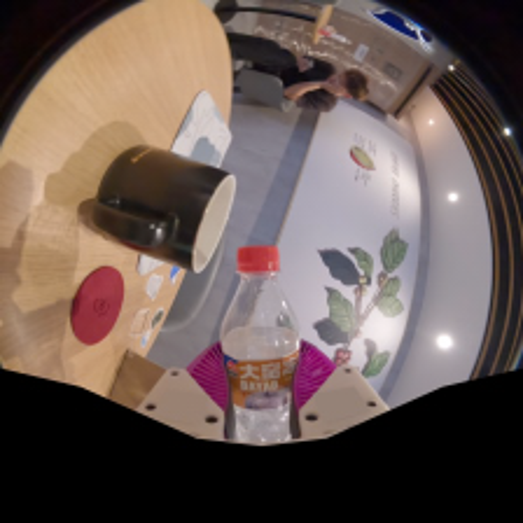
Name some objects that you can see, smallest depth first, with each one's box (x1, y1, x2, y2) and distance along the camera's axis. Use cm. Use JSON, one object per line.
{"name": "black mug", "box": [91, 145, 236, 273], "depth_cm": 11.4}
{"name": "gray chair", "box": [161, 236, 224, 332], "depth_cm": 101.3}

